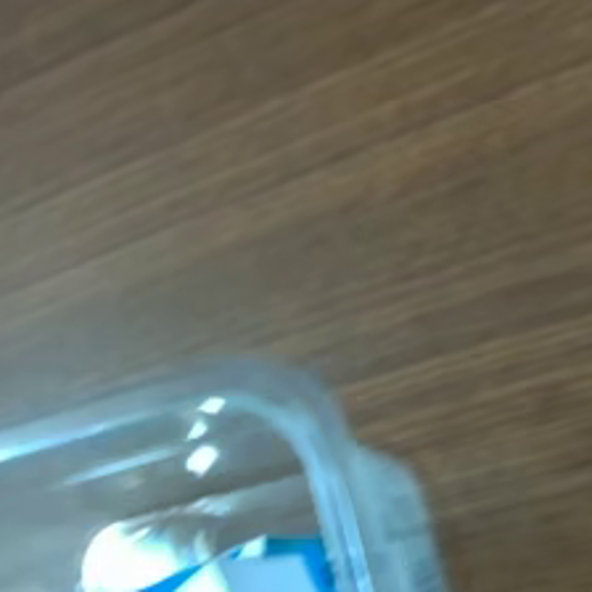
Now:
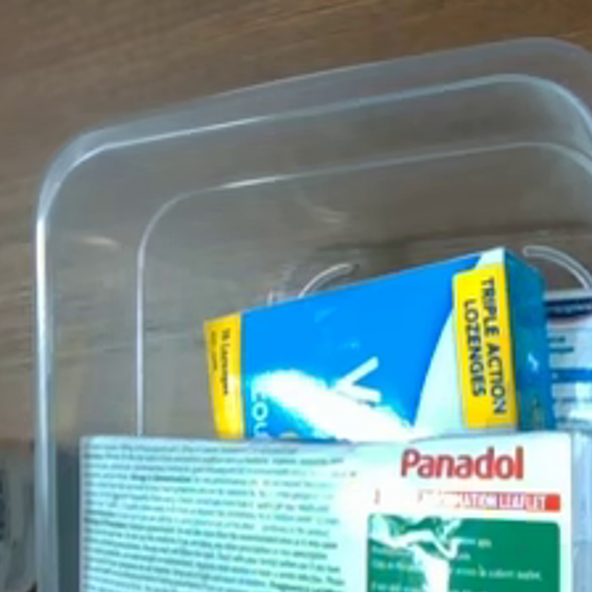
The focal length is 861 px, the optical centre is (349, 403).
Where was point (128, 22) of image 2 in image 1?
out of view
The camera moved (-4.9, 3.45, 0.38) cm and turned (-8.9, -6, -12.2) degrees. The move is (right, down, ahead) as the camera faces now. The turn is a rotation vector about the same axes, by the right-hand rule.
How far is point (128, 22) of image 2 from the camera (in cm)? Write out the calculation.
Same point in image 1: out of view, so can't triangulate
Depth ≈ 30.5 cm
